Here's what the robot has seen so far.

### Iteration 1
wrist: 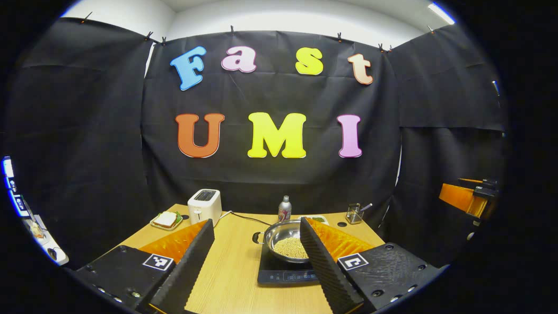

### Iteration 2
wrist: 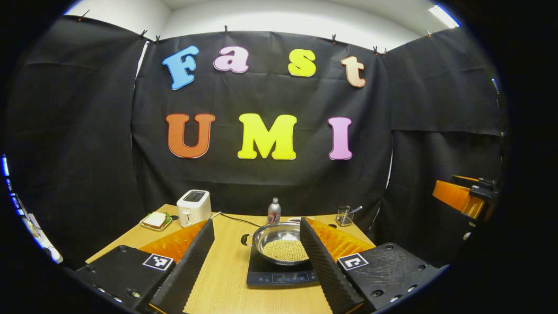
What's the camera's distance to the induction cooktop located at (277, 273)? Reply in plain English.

Roughly 15.7 inches.

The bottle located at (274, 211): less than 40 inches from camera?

yes

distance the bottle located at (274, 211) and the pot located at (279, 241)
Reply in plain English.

7.6 inches

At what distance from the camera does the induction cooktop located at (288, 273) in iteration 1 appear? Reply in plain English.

Somewhere near 15.4 inches.

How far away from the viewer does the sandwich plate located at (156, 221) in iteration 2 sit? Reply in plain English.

23.3 inches from the camera.

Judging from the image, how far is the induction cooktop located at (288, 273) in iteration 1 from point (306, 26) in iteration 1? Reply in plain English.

Around 59.3 inches, point to point.

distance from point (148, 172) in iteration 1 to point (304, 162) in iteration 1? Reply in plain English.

~39.6 inches

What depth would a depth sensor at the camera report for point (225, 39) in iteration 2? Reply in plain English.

The depth is 31.9 inches.

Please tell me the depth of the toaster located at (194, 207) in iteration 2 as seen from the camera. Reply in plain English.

Depth: 24.7 inches.

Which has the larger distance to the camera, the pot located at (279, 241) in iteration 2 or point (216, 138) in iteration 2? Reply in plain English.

I'd go with point (216, 138) in iteration 2.

